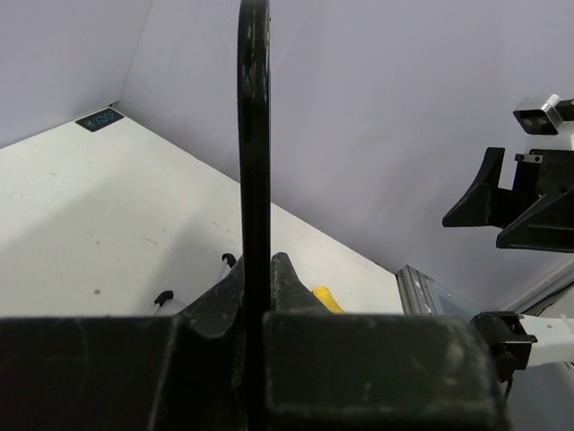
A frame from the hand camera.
What depth would a depth sensor at the camera report for the spot at pixel [297, 97] (mm)? 682 millimetres.
What depth would a depth sensor at the camera report for the spot at pixel [309, 18] (mm)? 616 millimetres.
What depth would a depth sensor at the camera report for the spot at pixel [82, 74] (mm)? 555 millimetres.
What depth would a depth sensor at the camera report for the spot at pixel [162, 22] (mm)? 645 millimetres.
